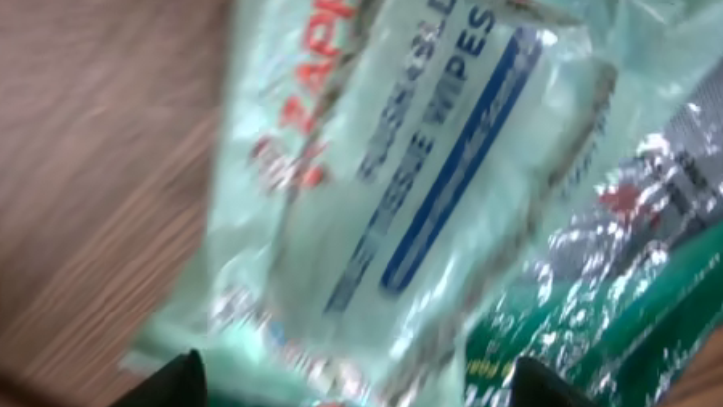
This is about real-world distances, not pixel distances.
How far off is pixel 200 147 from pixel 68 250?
5.5cm

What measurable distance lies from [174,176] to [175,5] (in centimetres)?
4.2

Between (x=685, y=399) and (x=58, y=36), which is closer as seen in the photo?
(x=58, y=36)

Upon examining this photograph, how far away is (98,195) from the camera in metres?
0.136

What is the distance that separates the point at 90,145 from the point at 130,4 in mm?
38

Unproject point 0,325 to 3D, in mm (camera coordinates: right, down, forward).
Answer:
(-114, 39, 164)

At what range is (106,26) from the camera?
11.2 cm

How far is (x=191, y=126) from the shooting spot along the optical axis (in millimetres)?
124

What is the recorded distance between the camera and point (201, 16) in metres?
0.110

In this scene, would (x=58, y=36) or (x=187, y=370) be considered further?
(x=58, y=36)

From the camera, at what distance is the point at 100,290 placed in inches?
6.06

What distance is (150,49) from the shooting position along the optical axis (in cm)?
11.5

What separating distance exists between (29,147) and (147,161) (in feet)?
0.098

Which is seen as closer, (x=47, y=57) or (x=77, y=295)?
(x=47, y=57)

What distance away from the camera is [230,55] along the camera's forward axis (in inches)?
4.38

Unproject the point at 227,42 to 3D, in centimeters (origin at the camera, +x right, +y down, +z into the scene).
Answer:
(-2.9, -3.5, 11.3)

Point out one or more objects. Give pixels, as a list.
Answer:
- wipes pack (410, 174)

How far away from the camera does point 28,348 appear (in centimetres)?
16.9
